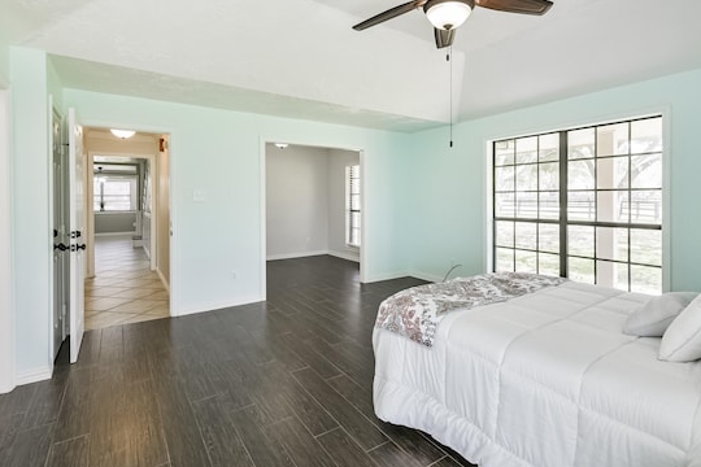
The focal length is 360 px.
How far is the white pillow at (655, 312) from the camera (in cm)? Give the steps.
Opposite edges: (623, 332), (696, 293)
Actual span ≈ 39.0 cm
Apparent span = √((696 - 623)² + (332 - 293)²) = 83 px
Depth = focal length · actual span / apparent span = 360 · 39.0 / 83 = 169.2 cm
